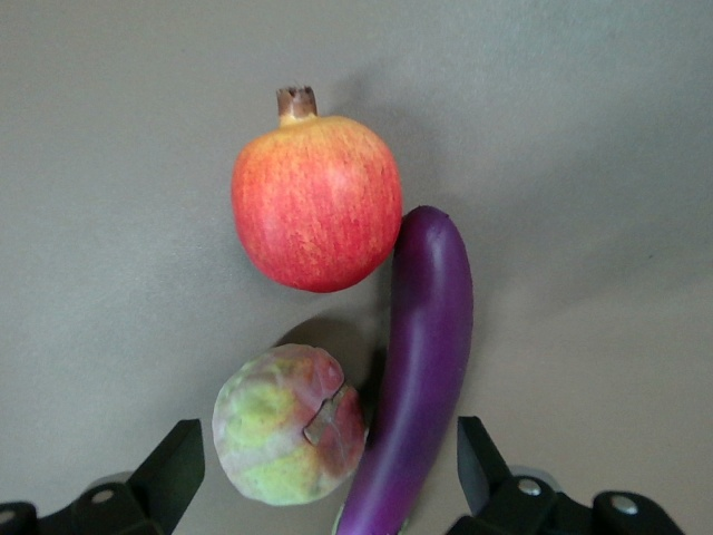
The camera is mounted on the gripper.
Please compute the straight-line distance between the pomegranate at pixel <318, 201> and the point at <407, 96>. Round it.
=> The distance of the pomegranate at pixel <318, 201> from the point at <407, 96> is about 9cm.
